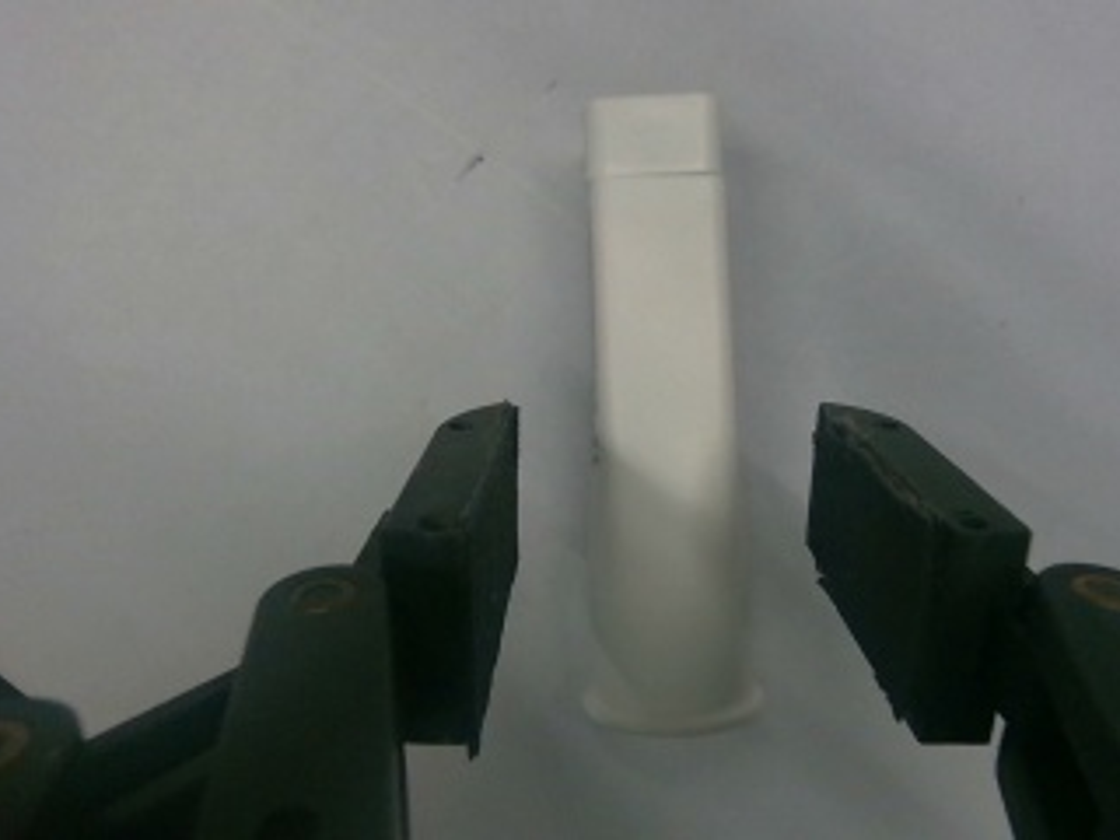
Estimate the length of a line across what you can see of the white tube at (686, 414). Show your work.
Real size ~ 1.8 cm
Edge pixels: (596, 414), (736, 414)
Apparent size = 736 - 596 = 140 px
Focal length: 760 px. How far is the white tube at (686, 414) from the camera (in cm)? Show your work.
Depth = focal length * real size / apparent size = 760 * 1.8 / 140 = 9.8 cm
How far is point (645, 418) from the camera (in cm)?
10.0
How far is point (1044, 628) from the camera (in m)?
0.065
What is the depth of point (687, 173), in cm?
10.0
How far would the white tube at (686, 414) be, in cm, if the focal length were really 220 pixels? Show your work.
Depth = focal length * real size / apparent size = 220 * 1.8 / 140 = 2.8 cm
